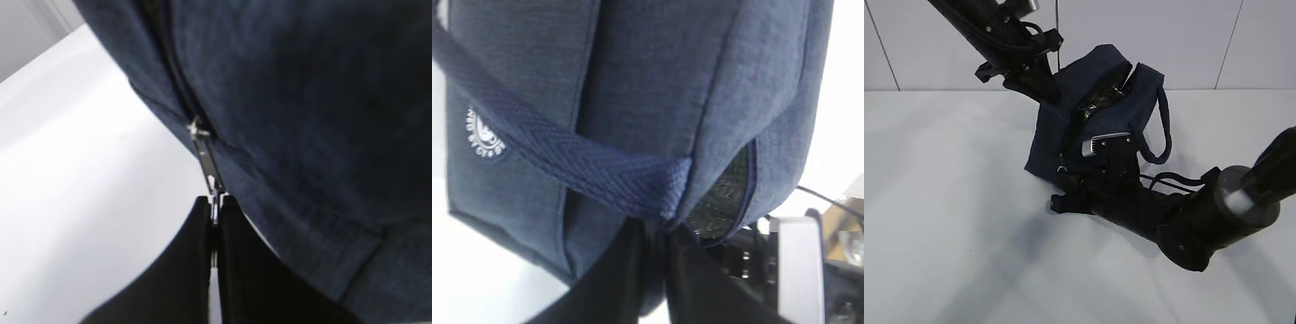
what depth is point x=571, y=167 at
4.3 inches
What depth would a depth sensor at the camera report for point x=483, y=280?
10.1 inches
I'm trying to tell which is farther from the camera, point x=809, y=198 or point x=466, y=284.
point x=809, y=198
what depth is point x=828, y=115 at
19.1 inches
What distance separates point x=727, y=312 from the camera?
2.5 inches
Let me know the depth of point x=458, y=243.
9.6 inches
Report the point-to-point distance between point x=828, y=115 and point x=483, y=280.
18.6 inches
